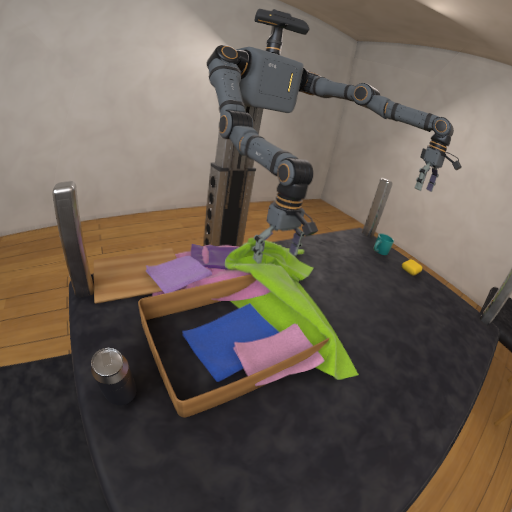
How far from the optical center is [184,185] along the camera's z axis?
9.363 feet

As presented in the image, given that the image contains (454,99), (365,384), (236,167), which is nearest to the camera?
(365,384)

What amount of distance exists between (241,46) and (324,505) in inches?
130.13

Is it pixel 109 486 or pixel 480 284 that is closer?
pixel 109 486

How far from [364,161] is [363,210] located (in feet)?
2.330

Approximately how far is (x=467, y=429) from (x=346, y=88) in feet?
6.629

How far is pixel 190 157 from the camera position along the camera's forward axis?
2705mm

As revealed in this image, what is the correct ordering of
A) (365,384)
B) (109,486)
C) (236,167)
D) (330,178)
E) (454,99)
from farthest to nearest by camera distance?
1. (330,178)
2. (454,99)
3. (236,167)
4. (365,384)
5. (109,486)

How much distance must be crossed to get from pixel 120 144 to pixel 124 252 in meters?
1.107

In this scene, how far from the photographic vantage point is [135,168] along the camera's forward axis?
2433mm

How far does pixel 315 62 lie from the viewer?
274.6 centimetres

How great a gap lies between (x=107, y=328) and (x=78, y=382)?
13.9 centimetres

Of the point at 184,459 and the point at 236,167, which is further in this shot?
the point at 236,167

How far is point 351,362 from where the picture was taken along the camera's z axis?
0.510m

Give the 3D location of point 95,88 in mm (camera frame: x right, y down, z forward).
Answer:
(-1479, -1543, 1760)

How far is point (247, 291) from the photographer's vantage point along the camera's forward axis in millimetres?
632

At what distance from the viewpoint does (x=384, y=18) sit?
178.4cm

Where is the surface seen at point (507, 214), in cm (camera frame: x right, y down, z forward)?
(265.7, -43.8, 184.9)

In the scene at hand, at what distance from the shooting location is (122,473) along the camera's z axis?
25.3cm

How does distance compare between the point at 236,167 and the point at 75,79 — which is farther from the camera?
the point at 75,79

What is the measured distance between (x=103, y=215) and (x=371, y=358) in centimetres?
282.0

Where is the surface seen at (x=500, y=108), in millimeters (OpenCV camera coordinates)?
(2593, -1565, 1597)

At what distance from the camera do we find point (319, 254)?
89.2 centimetres
